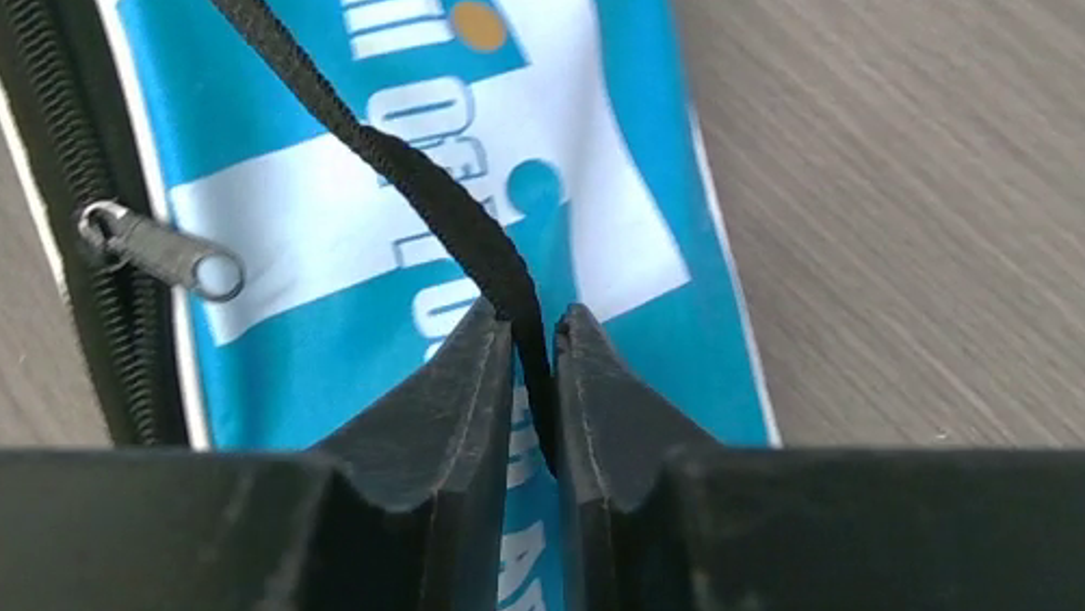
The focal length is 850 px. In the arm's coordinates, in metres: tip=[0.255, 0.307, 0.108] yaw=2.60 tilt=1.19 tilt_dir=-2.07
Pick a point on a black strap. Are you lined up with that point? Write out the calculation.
Black strap: pixel (471, 235)
Going straight down, the gripper lands at: (528, 320)
Error right in the picture ≈ -0.009 m
Error up in the picture ≈ 0.013 m
Picture right, in the arm's axes = (cos(yaw), sin(yaw)) = (cos(2.60), sin(2.60)) = (-0.857, 0.516)
Picture up, in the arm's axes = (-sin(yaw), cos(yaw)) = (-0.516, -0.857)
Move = error right * picture right + error up * picture up = -0.009 * (-0.857, 0.516) + 0.013 * (-0.516, -0.857) = (0.001, -0.016) m
Target = tip + move = (0.255, 0.307) + (0.001, -0.016) = (0.256, 0.291) m
Distance to move = sqrt(0.001^2 + (-0.016)^2) = 0.016 m
Lined up (within 0.02 m)? 0.016 < 0.02, so yes
